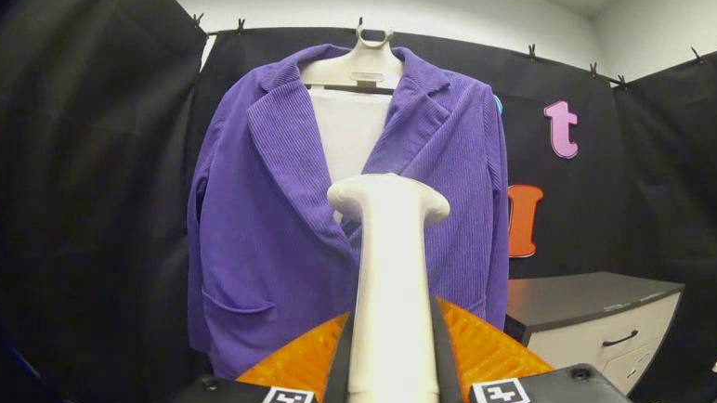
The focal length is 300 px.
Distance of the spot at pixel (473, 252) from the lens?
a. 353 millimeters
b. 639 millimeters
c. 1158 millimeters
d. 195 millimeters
a
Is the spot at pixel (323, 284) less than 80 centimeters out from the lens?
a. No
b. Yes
b
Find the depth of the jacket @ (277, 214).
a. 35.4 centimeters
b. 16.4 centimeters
a
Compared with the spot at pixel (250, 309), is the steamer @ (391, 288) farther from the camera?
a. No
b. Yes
a
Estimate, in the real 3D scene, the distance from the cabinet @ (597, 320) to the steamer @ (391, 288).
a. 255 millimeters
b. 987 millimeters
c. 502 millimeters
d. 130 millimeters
c
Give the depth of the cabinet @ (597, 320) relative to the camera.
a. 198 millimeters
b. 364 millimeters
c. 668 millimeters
b
